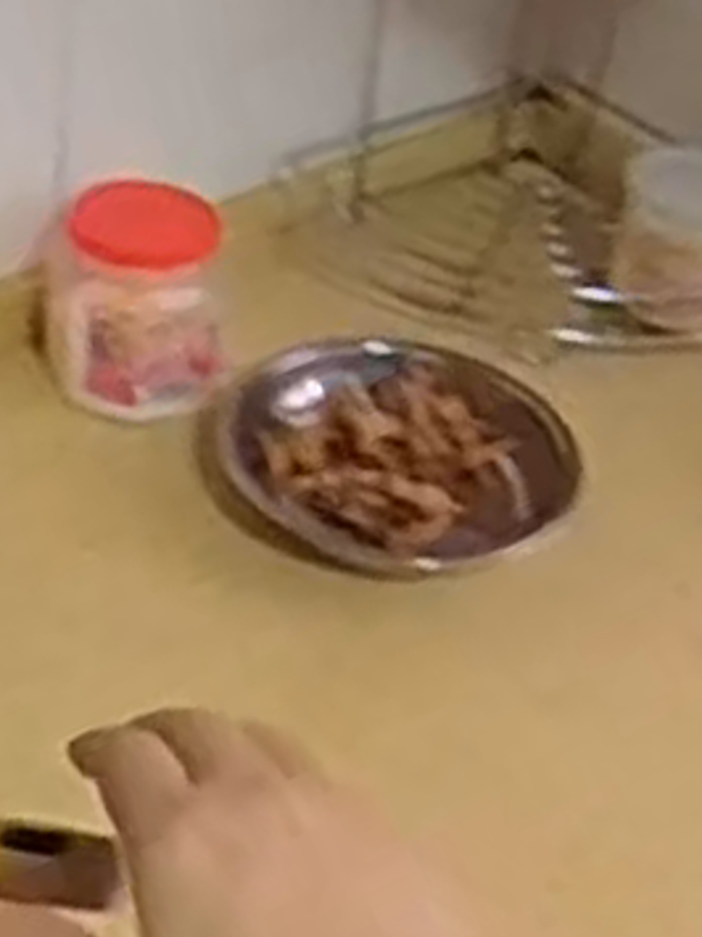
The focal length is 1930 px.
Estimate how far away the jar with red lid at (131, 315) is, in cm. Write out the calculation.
Opposite edges: (131, 178), (131, 422)
Real size ≈ 14.4 cm
Size in the image = 422 - 178 = 244 px
Distance from the camera = focal length · real size / size in the image = 1930 · 14.4 / 244 = 113.9 cm
